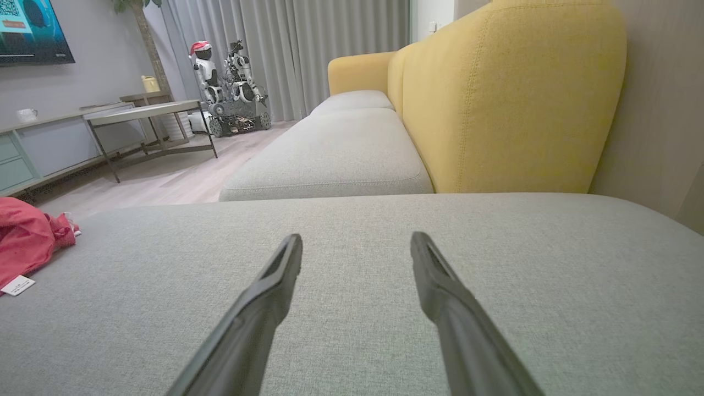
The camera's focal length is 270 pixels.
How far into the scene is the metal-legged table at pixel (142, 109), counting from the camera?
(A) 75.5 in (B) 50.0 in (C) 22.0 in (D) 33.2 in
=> (A)
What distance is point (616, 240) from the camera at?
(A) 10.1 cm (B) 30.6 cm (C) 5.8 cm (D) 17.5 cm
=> (B)
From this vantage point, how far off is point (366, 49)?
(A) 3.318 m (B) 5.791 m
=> (A)
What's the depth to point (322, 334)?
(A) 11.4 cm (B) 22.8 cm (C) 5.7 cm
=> (B)
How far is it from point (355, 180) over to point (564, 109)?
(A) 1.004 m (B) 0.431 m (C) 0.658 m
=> (B)
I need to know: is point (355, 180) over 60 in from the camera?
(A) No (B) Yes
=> (A)
